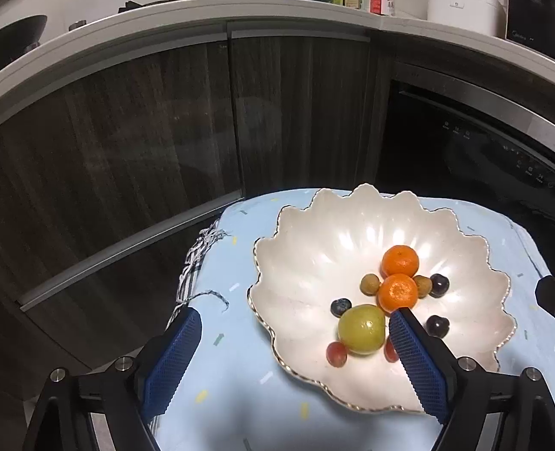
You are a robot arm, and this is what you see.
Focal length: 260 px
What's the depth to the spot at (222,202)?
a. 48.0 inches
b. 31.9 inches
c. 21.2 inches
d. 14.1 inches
c
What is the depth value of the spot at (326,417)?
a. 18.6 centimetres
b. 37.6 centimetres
a
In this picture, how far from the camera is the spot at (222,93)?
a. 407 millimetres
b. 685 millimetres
a
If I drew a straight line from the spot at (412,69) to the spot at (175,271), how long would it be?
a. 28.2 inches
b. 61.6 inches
a
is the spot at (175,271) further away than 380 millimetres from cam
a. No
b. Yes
b
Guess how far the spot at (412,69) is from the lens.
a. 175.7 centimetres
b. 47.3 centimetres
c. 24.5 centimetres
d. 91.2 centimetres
b
